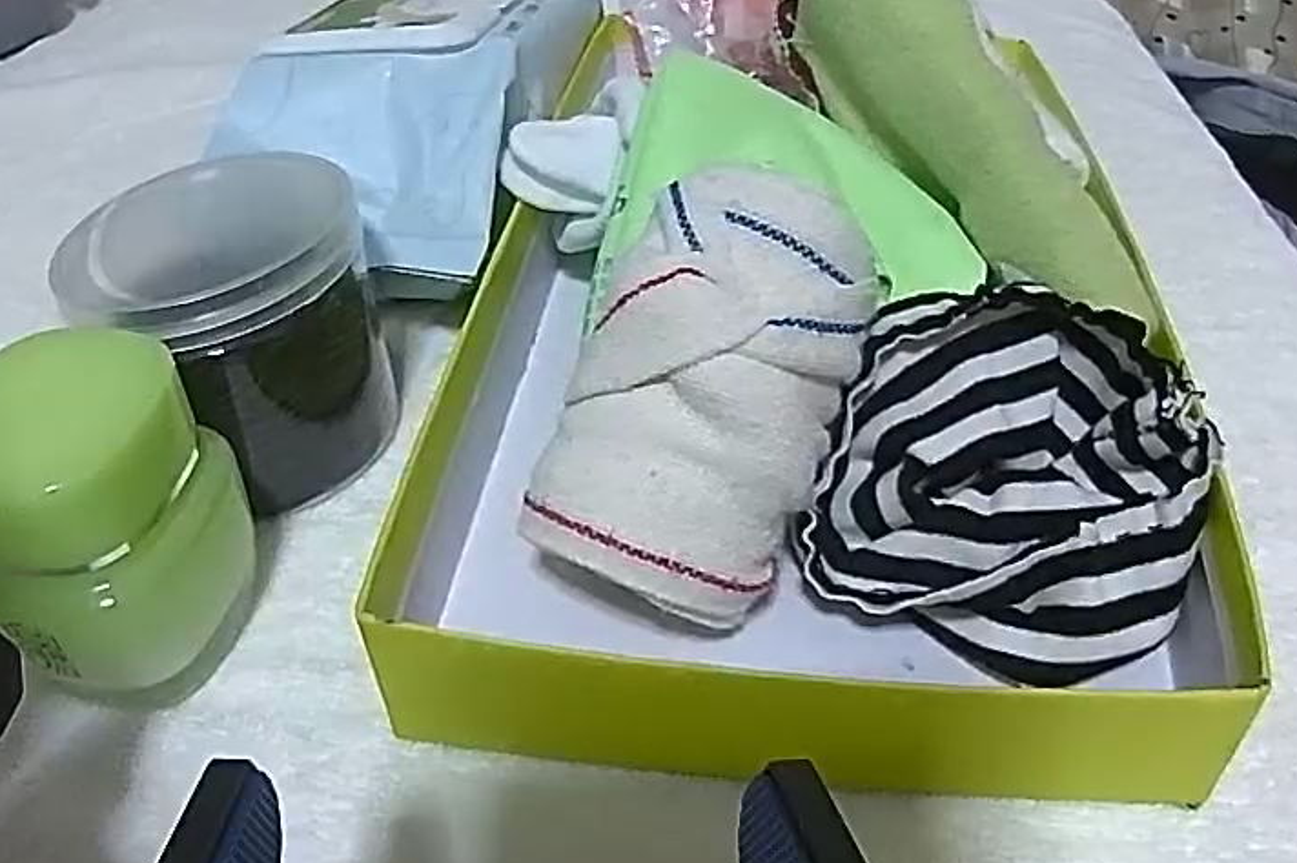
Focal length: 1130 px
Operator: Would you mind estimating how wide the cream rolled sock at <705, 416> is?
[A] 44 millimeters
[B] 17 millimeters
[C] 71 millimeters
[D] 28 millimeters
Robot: A
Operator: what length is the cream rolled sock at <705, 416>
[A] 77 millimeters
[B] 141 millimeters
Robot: A
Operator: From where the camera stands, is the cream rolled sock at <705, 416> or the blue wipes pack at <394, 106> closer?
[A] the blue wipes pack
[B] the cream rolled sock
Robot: B
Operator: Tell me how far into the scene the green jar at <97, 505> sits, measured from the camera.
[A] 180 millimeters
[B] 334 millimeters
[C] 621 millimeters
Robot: A
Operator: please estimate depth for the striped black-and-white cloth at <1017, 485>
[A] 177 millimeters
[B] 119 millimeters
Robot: A
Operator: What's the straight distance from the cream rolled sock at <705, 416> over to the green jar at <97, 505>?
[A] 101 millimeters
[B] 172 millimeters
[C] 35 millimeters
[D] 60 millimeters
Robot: A
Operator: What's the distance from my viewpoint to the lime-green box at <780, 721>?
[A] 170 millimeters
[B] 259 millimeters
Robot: A
